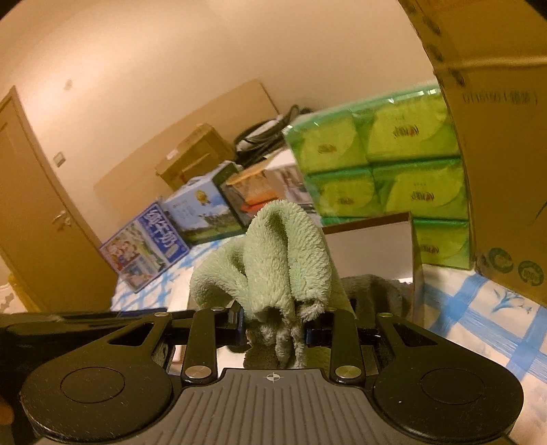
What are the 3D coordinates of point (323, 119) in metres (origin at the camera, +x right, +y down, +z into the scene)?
(0.073, -0.167, 0.334)

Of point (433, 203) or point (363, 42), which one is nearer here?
point (433, 203)

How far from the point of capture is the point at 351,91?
37.35 inches

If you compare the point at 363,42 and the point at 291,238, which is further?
the point at 363,42

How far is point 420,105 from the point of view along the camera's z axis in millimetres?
223

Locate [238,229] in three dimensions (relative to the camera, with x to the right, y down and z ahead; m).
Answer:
(-0.106, -0.024, 0.790)

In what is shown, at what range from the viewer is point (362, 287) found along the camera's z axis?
0.255 m

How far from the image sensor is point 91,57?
109.3 cm

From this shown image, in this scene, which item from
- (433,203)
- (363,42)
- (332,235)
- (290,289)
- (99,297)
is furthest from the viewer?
(99,297)

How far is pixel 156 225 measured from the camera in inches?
33.12

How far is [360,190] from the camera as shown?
360mm

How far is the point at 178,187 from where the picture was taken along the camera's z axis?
1.371 meters

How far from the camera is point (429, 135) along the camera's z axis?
0.236m

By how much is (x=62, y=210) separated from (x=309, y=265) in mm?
1954

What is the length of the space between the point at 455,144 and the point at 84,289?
2149 mm

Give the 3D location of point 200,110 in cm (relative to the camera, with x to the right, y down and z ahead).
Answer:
(-46.5, -82.2, 147.1)

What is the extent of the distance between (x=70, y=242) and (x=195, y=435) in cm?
199.7

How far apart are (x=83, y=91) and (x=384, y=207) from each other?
1.904 meters

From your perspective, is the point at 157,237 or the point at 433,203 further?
the point at 157,237

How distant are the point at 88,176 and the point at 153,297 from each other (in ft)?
3.977

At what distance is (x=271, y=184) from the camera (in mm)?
550

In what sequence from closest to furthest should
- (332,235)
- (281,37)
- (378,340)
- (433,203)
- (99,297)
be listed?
(378,340) < (433,203) < (332,235) < (281,37) < (99,297)

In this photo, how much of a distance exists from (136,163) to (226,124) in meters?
0.641
